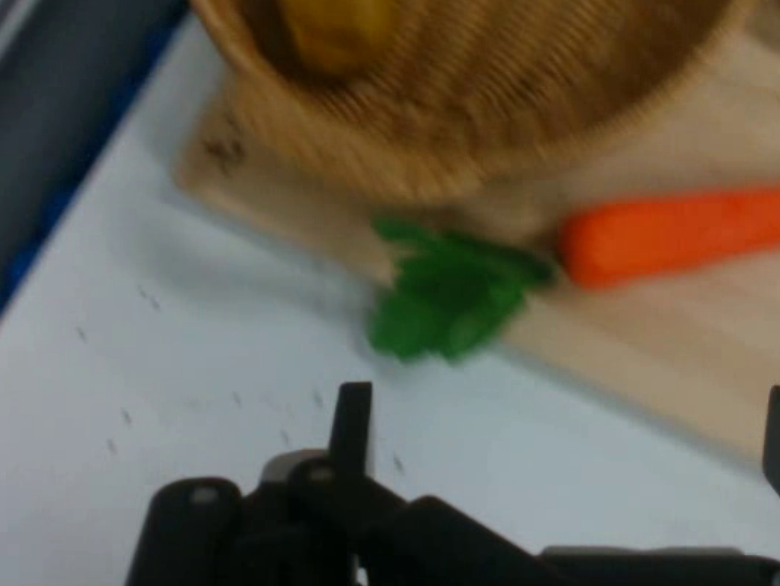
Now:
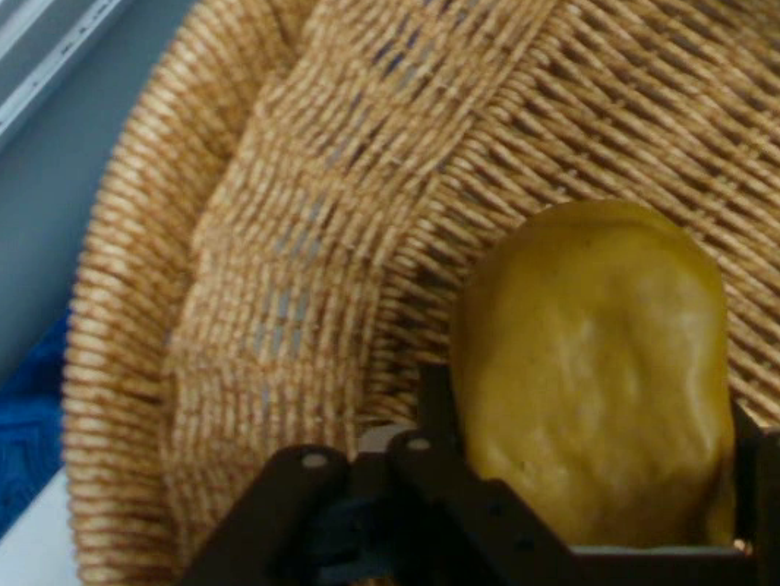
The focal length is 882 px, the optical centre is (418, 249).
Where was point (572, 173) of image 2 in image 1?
out of view
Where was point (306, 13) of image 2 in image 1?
out of view
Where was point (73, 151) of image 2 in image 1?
[87, 6]
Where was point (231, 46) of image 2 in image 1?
out of view
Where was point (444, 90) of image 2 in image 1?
out of view
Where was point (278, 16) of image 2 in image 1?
out of view
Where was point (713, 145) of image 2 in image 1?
out of view
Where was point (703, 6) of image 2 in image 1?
out of view
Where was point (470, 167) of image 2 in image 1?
out of view
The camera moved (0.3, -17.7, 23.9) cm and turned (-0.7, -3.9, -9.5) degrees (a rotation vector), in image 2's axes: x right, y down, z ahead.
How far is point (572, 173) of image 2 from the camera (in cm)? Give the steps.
In image 1: out of view, so can't triangulate
Depth: about 22.1 cm
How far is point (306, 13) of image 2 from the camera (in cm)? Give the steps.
In image 1: out of view, so can't triangulate
Depth: about 17.9 cm
